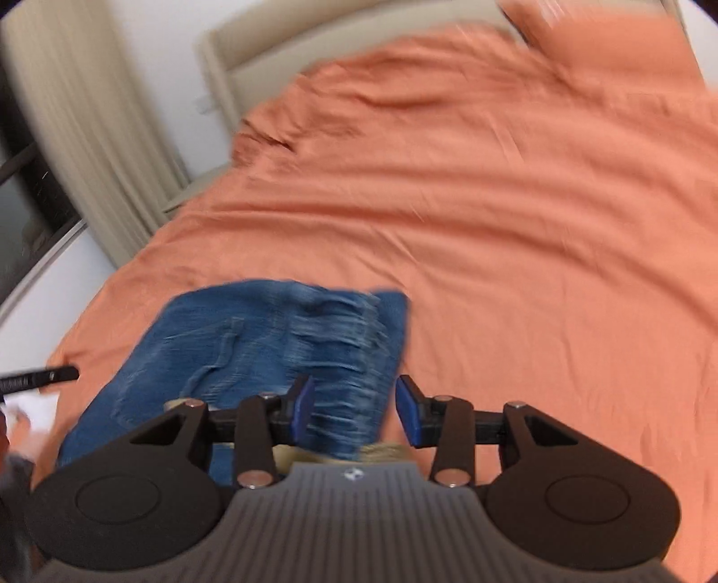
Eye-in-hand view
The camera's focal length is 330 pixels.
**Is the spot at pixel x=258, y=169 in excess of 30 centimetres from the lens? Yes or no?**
yes

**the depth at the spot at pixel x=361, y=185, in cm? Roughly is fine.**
around 48 centimetres

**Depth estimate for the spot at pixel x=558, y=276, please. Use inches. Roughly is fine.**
around 9 inches

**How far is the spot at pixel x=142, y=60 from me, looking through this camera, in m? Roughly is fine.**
around 1.11 metres

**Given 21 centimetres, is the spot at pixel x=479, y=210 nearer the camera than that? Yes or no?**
no

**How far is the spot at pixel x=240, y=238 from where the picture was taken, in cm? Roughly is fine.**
around 47 centimetres

